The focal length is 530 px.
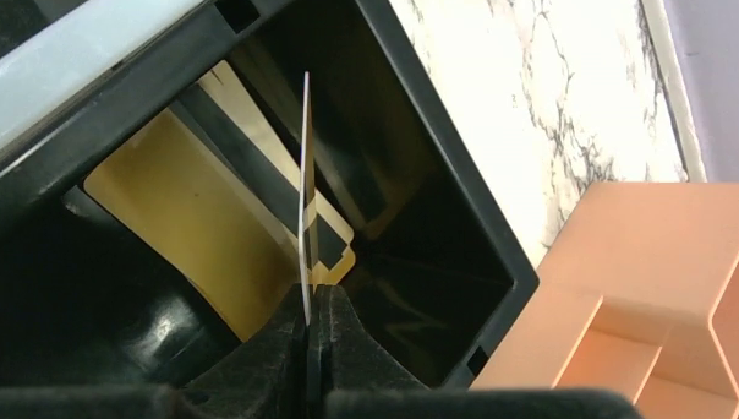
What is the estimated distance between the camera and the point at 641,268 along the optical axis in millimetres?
260

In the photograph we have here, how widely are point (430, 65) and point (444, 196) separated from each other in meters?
0.106

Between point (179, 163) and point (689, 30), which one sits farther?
point (689, 30)

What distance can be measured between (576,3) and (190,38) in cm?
26.5

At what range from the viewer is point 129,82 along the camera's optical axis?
9.0 cm

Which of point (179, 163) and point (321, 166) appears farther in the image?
point (321, 166)

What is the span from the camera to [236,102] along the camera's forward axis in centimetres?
17.5

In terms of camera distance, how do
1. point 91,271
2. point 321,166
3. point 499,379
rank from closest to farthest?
point 91,271
point 321,166
point 499,379

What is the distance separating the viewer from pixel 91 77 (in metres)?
0.086

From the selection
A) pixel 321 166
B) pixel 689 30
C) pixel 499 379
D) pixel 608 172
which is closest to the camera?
pixel 321 166

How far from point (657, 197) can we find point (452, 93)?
0.129 meters

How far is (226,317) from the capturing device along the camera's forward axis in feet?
0.586

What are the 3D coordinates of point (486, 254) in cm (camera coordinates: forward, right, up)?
(15.7, 3.4, -1.3)

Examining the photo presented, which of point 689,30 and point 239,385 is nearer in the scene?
point 239,385

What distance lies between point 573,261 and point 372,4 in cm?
21.1

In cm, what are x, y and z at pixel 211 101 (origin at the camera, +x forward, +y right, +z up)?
(16.9, -5.1, 3.5)

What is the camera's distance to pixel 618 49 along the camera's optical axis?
32.9cm

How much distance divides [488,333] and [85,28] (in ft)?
0.409

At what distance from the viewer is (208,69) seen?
9.8 centimetres

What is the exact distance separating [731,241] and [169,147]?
23.9 cm

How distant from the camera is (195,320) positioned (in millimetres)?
178

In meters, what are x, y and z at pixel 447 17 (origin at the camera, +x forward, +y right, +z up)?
(0.242, 0.034, 0.086)

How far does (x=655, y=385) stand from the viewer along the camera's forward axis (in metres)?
0.266
